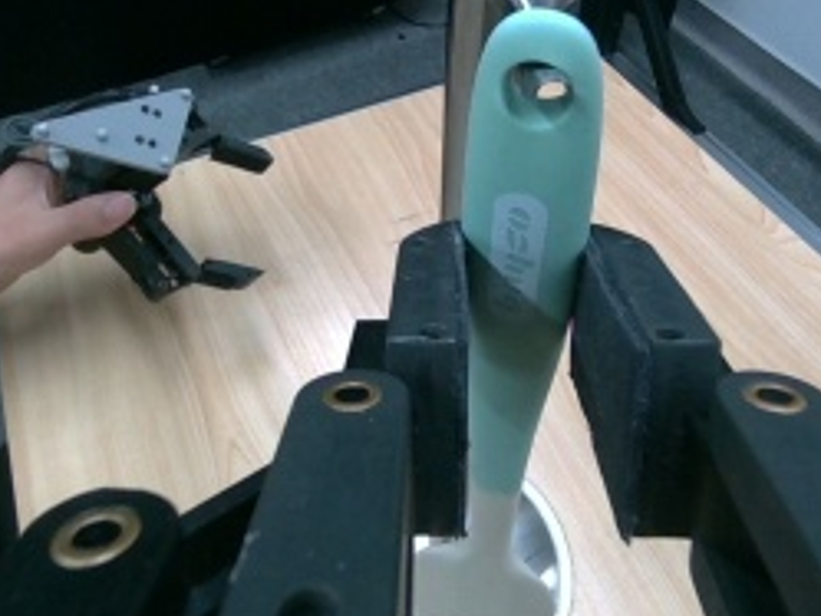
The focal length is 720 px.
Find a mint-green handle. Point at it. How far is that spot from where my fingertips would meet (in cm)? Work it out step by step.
Where the fingertips would meet: pixel (513, 291), depth ~ 11.2 cm
Mint-green handle: pixel (532, 136), depth ~ 8.9 cm
Forward = object depth - fingertip depth = 8.9 - 11.2 = -2.3 cm
Right of the fingertips ~ 0.1 cm
Down from the fingertips ~ -2.1 cm
Distance = sqrt(forward**2 + right**2 + down**2) = sqrt((-2.3)**2 + 0.1**2 + (-2.1)**2) = 3.1 cm
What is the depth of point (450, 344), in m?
0.076
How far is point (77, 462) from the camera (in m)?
0.448
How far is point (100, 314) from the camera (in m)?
0.523
